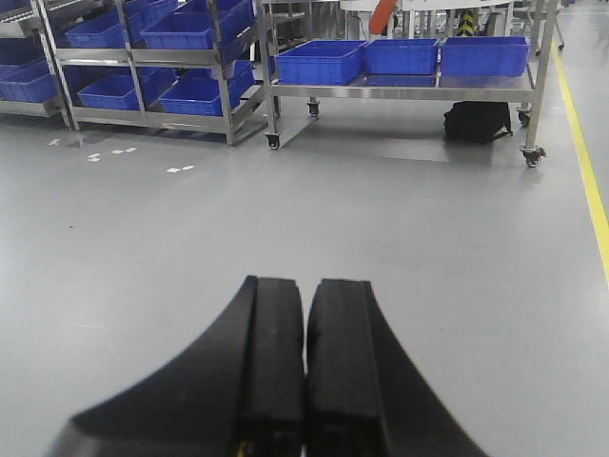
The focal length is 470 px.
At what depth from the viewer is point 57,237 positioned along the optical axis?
1.958 meters

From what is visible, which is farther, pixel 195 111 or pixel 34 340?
pixel 195 111

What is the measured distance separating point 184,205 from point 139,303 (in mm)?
687

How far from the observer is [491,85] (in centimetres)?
235.6

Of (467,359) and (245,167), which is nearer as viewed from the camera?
(467,359)

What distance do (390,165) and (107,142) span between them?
1782 mm

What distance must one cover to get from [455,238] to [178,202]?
48.01 inches

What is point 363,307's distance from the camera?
10.2 centimetres

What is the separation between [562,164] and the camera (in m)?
2.282

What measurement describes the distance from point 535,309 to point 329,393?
1541 mm

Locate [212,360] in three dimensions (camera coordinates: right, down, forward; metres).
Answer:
(-0.014, 0.027, 0.084)

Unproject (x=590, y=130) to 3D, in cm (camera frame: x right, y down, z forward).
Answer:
(165.4, -42.8, 264.0)

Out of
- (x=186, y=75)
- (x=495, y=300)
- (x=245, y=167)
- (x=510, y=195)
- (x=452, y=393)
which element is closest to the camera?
(x=452, y=393)

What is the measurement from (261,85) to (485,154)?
1.680m

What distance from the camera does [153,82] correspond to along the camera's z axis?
3.067 metres

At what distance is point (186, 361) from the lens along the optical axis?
0.275ft

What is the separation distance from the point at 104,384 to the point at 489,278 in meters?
1.211

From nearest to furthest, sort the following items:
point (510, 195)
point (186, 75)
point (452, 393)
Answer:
1. point (452, 393)
2. point (510, 195)
3. point (186, 75)

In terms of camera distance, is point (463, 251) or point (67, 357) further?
point (463, 251)

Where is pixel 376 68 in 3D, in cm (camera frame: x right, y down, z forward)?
(47.3, -80.1, 270.1)

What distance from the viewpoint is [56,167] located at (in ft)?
8.726

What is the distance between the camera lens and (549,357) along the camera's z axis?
1.257 meters

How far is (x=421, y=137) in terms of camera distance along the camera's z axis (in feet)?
8.971
